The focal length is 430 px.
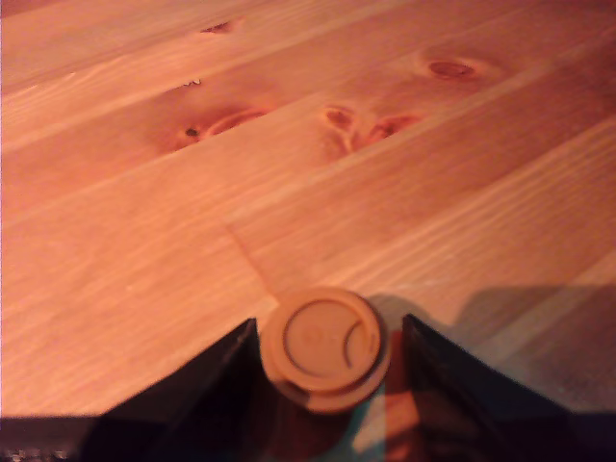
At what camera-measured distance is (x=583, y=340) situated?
5.21 inches

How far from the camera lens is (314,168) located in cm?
18.3

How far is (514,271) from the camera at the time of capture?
14.8cm

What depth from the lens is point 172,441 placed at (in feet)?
0.241

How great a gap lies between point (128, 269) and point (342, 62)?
0.153 meters

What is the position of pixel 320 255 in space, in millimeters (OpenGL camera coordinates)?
(3, -8, -156)

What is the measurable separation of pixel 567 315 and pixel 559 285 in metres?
0.011

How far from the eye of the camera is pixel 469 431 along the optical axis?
0.271 feet

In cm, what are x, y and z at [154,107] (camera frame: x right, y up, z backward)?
(-7.7, 6.3, -21.5)

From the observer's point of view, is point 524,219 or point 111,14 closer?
point 524,219

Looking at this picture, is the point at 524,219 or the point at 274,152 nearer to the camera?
the point at 524,219

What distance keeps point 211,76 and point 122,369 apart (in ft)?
0.515

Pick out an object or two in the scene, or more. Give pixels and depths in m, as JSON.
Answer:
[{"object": "pine table", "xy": [289, 144], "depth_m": 0.193}, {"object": "coffee capsule", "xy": [326, 348], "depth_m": 0.102}]

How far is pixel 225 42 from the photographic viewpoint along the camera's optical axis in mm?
250

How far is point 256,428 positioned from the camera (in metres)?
0.121

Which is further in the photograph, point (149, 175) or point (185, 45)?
point (185, 45)

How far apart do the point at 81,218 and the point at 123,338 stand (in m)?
0.059

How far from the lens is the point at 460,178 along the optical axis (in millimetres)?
176
